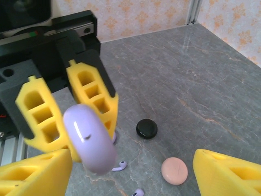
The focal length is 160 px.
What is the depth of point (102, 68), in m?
0.120
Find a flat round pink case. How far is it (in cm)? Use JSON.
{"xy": [174, 170], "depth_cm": 29.8}
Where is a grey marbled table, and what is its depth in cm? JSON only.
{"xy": [196, 73], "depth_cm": 50.2}
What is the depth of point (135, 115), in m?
0.406
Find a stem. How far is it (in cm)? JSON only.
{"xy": [120, 166], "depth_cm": 32.5}
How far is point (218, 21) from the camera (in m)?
0.655
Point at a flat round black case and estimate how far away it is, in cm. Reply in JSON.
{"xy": [147, 129], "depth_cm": 35.7}
